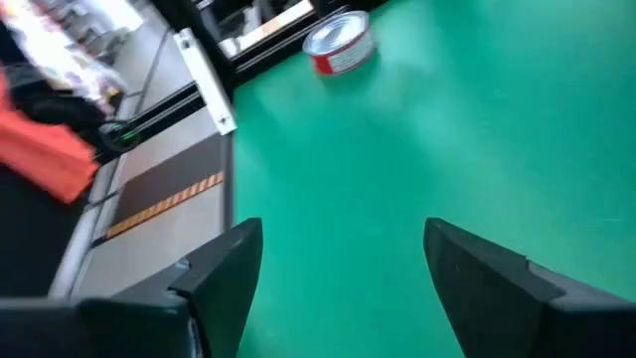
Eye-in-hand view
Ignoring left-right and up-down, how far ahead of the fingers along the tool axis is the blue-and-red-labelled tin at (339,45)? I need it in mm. Close to 326 millimetres.
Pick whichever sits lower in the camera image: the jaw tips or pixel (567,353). Pixel (567,353) is lower in the camera image.
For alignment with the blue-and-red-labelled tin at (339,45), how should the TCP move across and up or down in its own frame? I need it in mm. Go 16 millimetres right and 70 millimetres up.
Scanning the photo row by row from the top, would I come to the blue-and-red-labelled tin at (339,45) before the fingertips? Yes.
